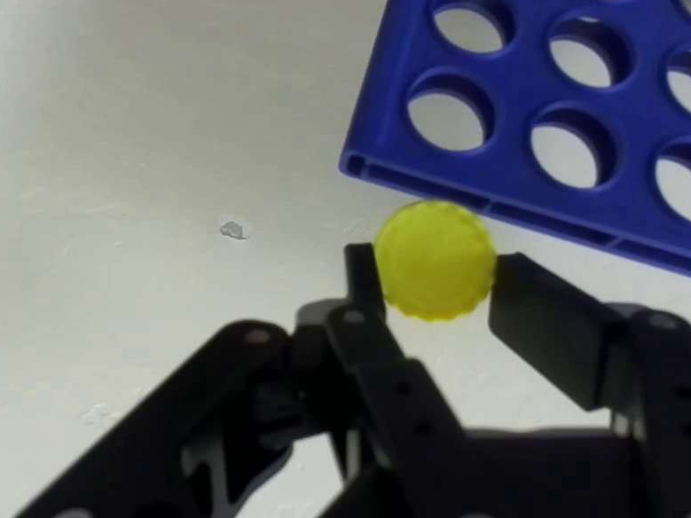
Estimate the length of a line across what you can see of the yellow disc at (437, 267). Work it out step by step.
Real span: about 3.1 cm
Endpoints: (424, 200), (448, 319)
Apparent span = sqrt((448 - 424)^2 + (319 - 200)^2) = 121 px
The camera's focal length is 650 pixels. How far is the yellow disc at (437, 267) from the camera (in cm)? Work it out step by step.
Distance = focal length * real span / apparent span = 650 * 3.1 / 121 = 16.7 cm
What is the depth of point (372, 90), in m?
0.18
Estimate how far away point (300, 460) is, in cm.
32.0
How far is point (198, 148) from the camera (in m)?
0.36
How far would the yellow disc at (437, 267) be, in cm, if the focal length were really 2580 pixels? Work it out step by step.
Distance = focal length * real span / apparent span = 2580 * 3.1 / 121 = 66.1 cm
